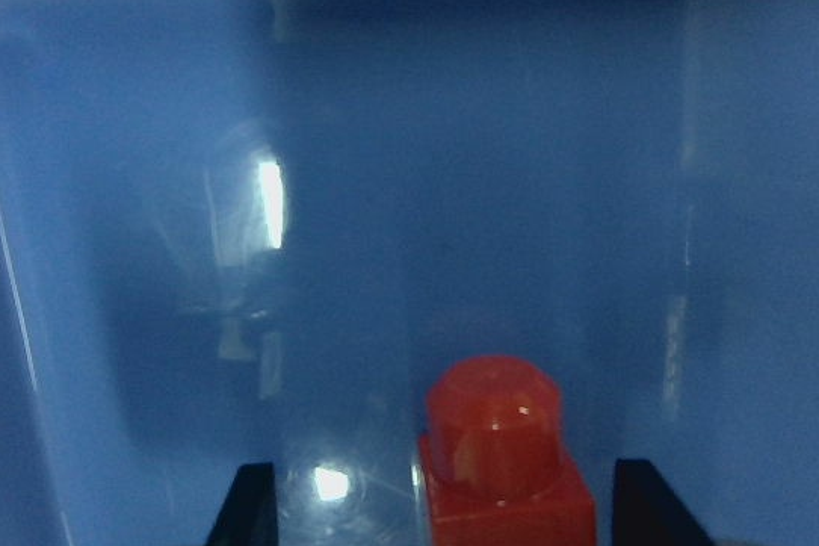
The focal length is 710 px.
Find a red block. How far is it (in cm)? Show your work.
Position in the image: (506, 486)
Edge pixels: (420, 479), (581, 476)
Size in the image = √((581 - 420)² + (479 - 476)²) = 161 px
Actual size ≈ 3.7 cm
Depth = focal length · actual size / size in the image = 710 · 3.7 / 161 = 16.3 cm
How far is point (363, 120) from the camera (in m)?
0.163
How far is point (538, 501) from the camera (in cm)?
15.0
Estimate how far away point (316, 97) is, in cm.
16.1
